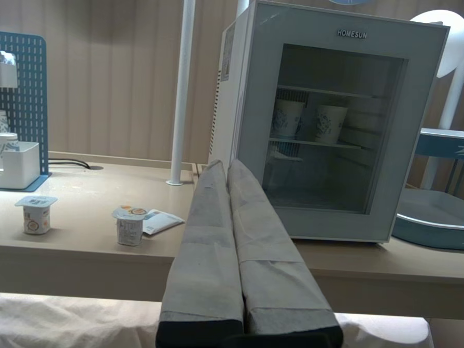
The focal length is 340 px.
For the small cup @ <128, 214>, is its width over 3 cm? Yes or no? yes
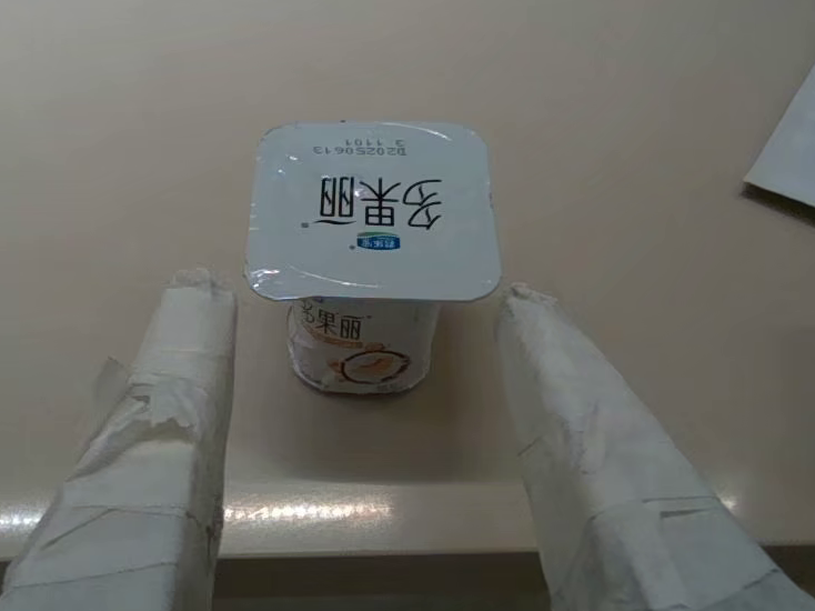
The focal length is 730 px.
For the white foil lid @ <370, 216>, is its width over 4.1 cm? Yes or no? yes
